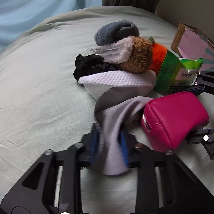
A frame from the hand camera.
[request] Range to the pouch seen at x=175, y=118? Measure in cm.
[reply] 10.3 cm
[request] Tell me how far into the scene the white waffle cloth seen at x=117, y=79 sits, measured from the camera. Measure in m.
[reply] 0.134 m
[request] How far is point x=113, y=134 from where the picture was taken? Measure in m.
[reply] 0.116 m
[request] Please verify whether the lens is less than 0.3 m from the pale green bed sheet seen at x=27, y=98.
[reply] yes
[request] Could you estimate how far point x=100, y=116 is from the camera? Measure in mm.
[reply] 129 mm
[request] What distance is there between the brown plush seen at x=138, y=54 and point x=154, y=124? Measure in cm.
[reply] 9.4 cm
